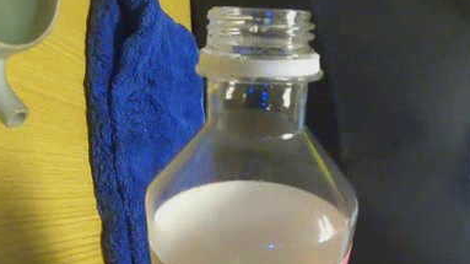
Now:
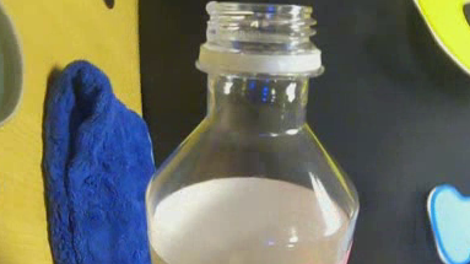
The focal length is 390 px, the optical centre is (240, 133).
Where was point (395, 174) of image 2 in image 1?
[449, 106]
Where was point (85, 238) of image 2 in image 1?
[127, 159]
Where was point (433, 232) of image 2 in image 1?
out of view
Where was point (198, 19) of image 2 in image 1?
out of view
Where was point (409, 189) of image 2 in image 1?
[462, 123]
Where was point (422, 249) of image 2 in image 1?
[469, 189]
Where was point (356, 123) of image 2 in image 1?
[414, 51]
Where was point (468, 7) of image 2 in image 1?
out of view
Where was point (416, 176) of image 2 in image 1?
out of view
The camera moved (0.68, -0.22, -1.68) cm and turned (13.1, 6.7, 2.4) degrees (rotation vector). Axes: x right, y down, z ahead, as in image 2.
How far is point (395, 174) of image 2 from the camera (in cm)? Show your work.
Match in image 1: (449, 106)
Lens distortion: too large to triangulate
Estimated depth ≈ 45.9 cm
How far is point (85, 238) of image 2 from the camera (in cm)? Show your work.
Match in image 1: (127, 159)
Lens distortion: too large to triangulate
Estimated depth ≈ 24.4 cm
